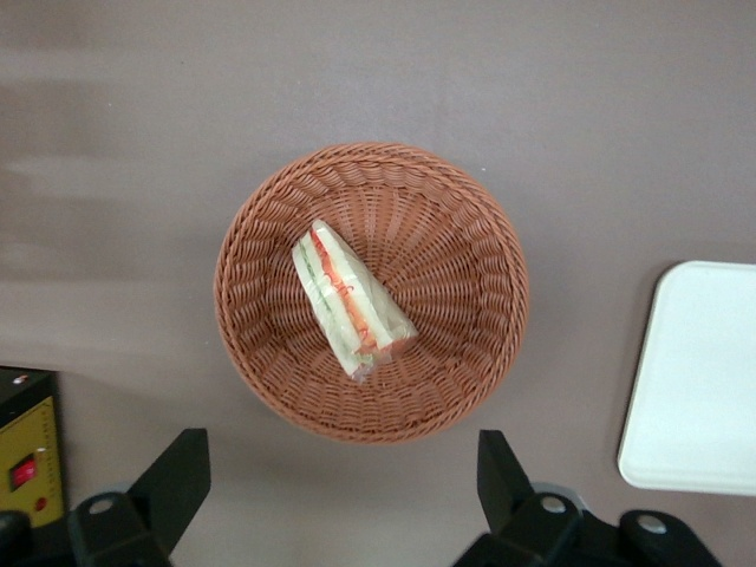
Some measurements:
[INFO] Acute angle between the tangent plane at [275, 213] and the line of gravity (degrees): 28°
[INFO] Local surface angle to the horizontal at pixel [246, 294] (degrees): 60°
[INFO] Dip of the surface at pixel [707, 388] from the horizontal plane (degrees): 0°
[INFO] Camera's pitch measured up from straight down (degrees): 14°
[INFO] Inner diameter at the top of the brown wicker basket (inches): 10.8 inches
